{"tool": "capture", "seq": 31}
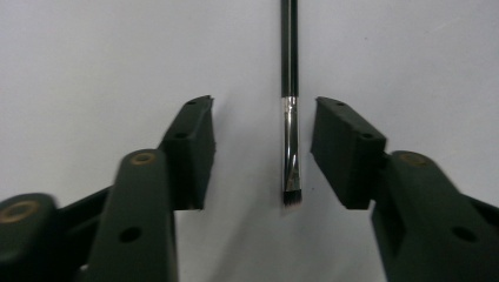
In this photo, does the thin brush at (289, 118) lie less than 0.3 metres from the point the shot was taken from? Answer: yes
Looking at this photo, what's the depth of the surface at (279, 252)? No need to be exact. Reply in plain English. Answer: I'd estimate 0.12 metres.
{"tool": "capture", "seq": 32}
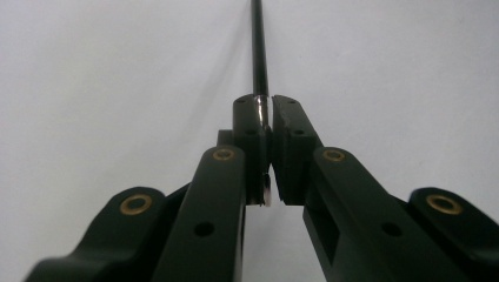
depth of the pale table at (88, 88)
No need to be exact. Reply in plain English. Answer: The camera is 0.15 metres from the pale table at (88, 88).
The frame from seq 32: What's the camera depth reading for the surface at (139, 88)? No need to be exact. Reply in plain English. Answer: About 0.16 metres.
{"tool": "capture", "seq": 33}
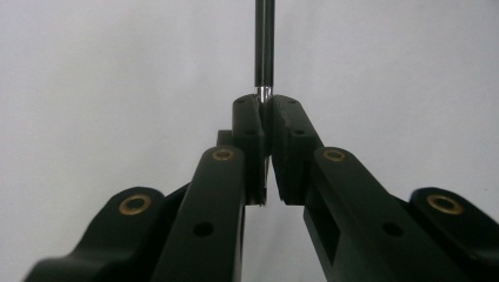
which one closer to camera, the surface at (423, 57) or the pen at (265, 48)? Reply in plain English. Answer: The pen at (265, 48), by the look of it.
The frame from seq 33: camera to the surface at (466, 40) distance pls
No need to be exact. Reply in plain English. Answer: Approximately 0.20 metres.
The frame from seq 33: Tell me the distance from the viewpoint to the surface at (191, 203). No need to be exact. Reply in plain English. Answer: About 0.06 metres.
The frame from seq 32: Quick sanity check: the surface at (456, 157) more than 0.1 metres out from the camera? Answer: yes
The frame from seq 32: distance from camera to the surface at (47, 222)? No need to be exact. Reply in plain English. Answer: 0.14 metres from the camera.
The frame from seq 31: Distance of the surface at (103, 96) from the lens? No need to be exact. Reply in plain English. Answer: That's 0.12 metres.
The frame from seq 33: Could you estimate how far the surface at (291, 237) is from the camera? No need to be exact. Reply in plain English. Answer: It's about 0.16 metres away.
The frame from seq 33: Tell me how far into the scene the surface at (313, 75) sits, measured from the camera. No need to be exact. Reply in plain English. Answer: Around 0.19 metres.
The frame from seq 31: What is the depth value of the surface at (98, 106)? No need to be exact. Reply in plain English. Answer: 0.12 metres from the camera.
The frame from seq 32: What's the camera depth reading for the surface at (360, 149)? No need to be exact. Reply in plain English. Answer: Somewhere near 0.17 metres.
